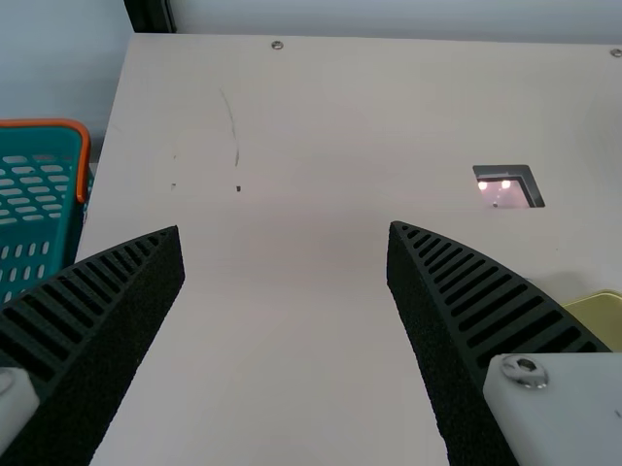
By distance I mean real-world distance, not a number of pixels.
Between point <267, 117> and point <213, 202>, the distance is 10.9 centimetres.
Between point <422, 389> and point <228, 122>, the distance is 29.0 centimetres.
Between point <92, 162> and point <208, 183>, the distance is 16.9 centimetres.
Measured from the camera, point <92, 162> is 41.3 centimetres away.
The estimated depth of point <267, 117> from the camera is 37.8 centimetres.
The estimated depth of point <213, 202> from the camera is 32.9 centimetres.
Of point <334, 419> and point <208, 183>, the more distant from the viewpoint is point <208, 183>.
